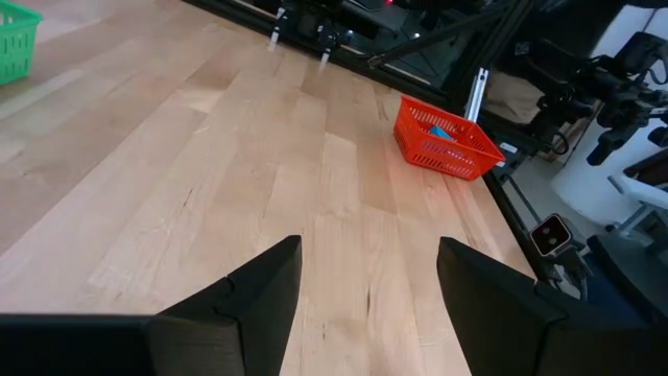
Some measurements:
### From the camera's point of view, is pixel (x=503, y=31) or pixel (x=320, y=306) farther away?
Pixel (x=503, y=31).

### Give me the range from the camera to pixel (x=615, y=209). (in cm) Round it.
325 cm.

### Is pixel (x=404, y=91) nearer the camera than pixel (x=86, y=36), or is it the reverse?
Pixel (x=86, y=36).

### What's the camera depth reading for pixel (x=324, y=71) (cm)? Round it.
64 cm.

